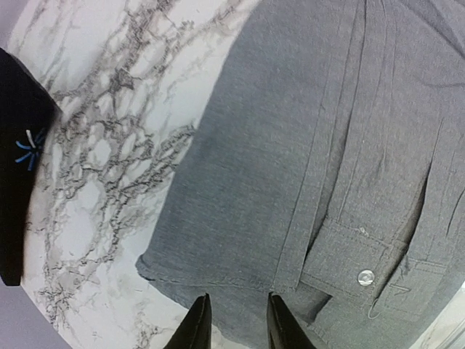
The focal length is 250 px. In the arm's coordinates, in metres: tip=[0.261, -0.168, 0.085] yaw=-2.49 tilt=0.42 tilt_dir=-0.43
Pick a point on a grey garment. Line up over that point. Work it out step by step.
Grey garment: at (320, 174)
Where the gripper would land: (261, 247)
Error right in the image ≈ 0.040 m
Error up in the image ≈ 0.051 m
Image right, in the arm's axes = (cos(yaw), sin(yaw)) = (cos(-2.49), sin(-2.49)) = (-0.795, -0.606)
Image up, in the arm's axes = (-sin(yaw), cos(yaw)) = (0.606, -0.795)
Move = error right × image right + error up × image up = 0.040 × (-0.795, -0.606) + 0.051 × (0.606, -0.795) = (-0.001, -0.065) m
Goal = tip + move = (0.261, -0.168) + (-0.001, -0.065) = (0.260, -0.233) m
Length of the move = √((-0.001)² + (-0.065)²) = 0.065 m
Lined up before the move (within 0.02 m)? 0.065 ≥ 0.02, so no
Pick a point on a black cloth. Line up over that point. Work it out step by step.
Black cloth: at (27, 109)
Where the gripper would land: (261, 247)
Error right in the image ≈ -0.228 m
Error up in the image ≈ 0.122 m
Image right, in the arm's axes = (cos(yaw), sin(yaw)) = (cos(-2.49), sin(-2.49)) = (-0.795, -0.606)
Image up, in the arm's axes = (-sin(yaw), cos(yaw)) = (0.606, -0.795)
Move = error right × image right + error up × image up = -0.228 × (-0.795, -0.606) + 0.122 × (0.606, -0.795) = (0.255, 0.041) m
Goal = tip + move = (0.261, -0.168) + (0.255, 0.041) = (0.516, -0.127) m
Length of the move = √(0.255² + 0.041²) = 0.258 m
Lined up before the move (within 0.02 m)? 0.258 ≥ 0.02, so no
